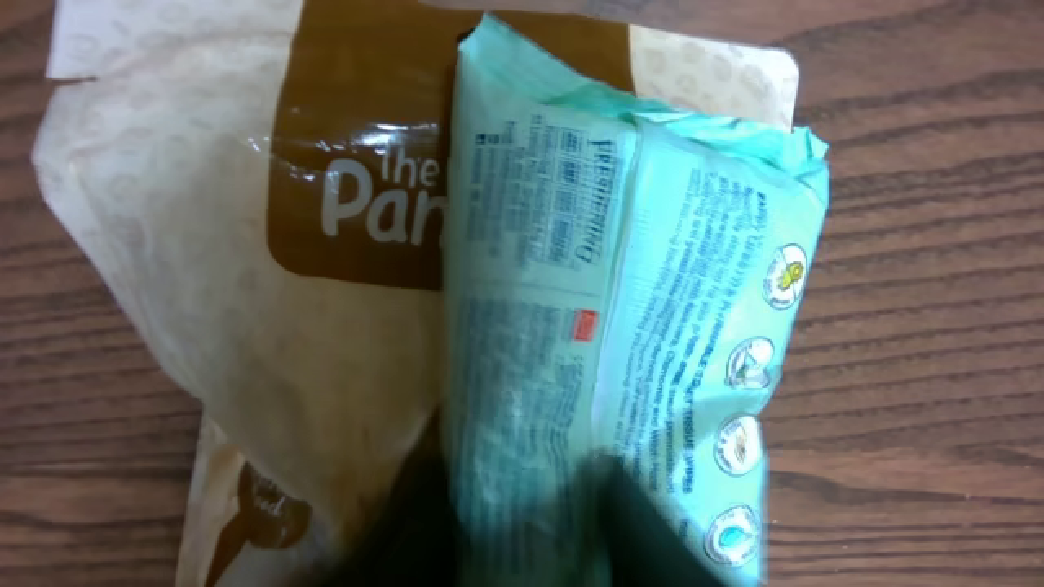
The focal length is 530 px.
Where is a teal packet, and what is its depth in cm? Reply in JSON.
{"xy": [640, 206], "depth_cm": 8.0}
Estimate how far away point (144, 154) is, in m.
0.104
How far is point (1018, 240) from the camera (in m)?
0.141
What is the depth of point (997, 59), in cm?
13.3
